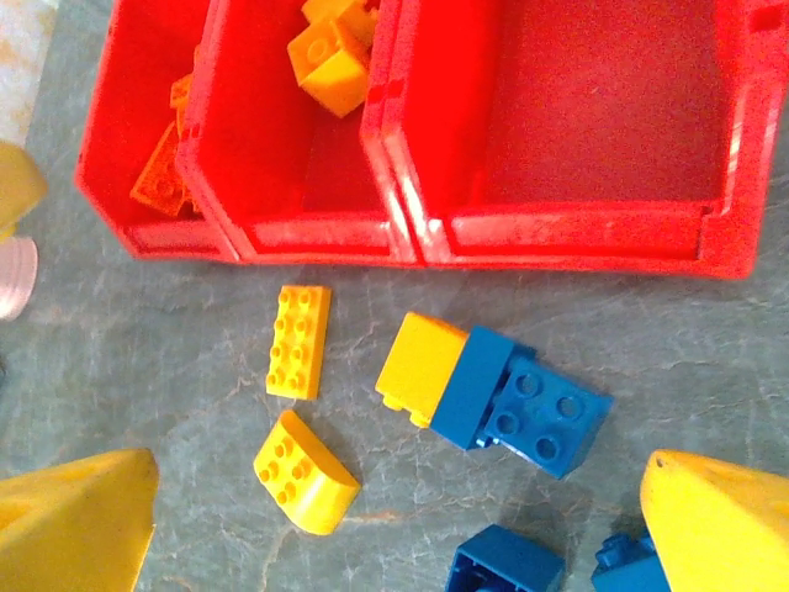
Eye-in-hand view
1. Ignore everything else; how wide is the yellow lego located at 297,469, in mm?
36 mm
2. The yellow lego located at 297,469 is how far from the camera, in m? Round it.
0.25 m
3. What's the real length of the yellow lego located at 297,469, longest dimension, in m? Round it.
0.06 m
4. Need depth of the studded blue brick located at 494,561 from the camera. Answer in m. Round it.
0.17 m
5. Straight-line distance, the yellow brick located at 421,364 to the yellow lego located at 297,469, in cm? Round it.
9 cm
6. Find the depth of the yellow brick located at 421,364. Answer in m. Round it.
0.21 m
